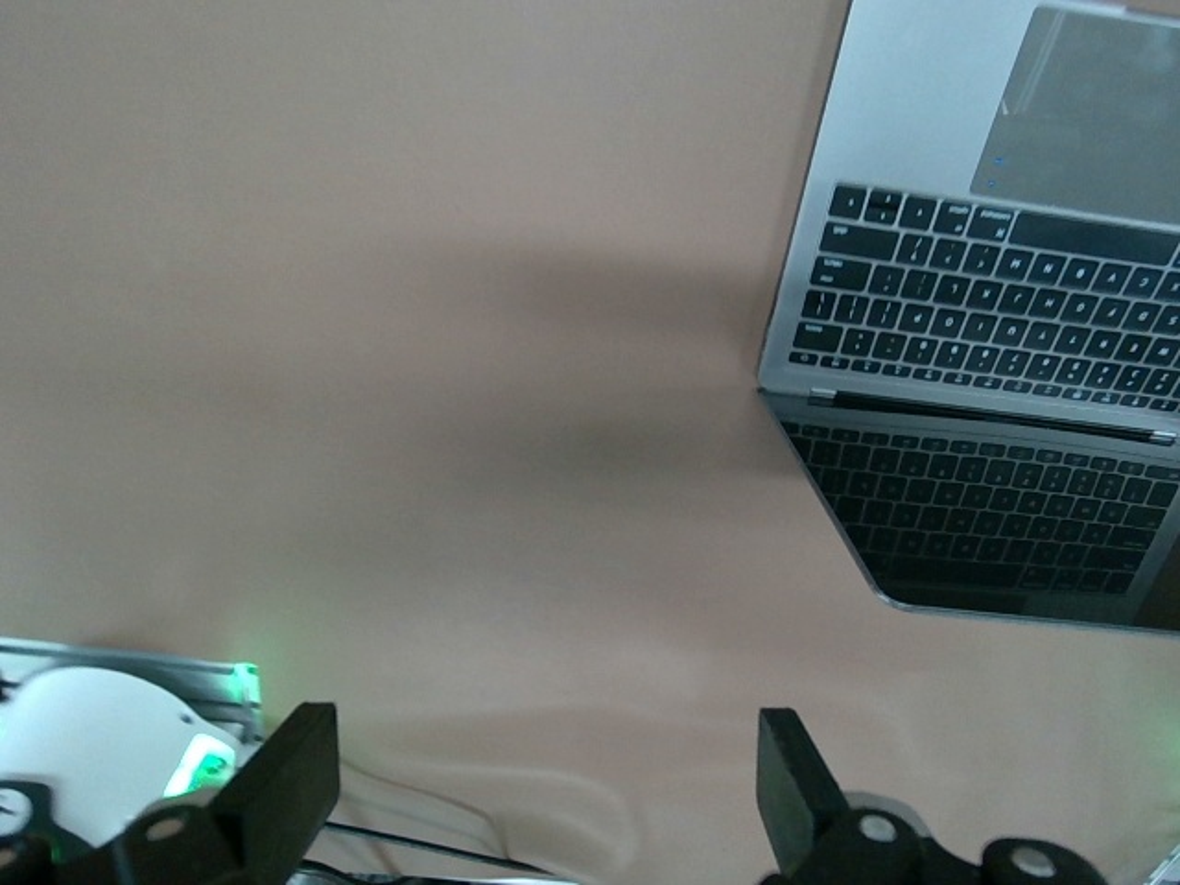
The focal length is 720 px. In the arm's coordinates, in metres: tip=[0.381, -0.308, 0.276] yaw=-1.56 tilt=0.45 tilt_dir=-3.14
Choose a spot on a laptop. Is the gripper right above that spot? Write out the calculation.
Laptop: pixel (968, 373)
Where the gripper would land: (574, 308)
Offset right in the image ≈ 0.232 m
Offset up in the image ≈ -0.045 m
Image right, in the arm's axes = (cos(yaw), sin(yaw)) = (cos(-1.56), sin(-1.56)) = (0.011, -1.000)
Image up, in the arm's axes = (-sin(yaw), cos(yaw)) = (1.000, 0.011)
Move = offset right · image right + offset up · image up = 0.232 · (0.011, -1.000) + (-0.045) · (1.000, 0.011) = (-0.042, -0.232) m
Target = tip + move = (0.381, -0.308) + (-0.042, -0.232) = (0.339, -0.540) m
Distance to move = √((-0.042)² + (-0.232)²) = 0.236 m
Lined up (within 0.02 m)? 0.236 ≥ 0.02, so no
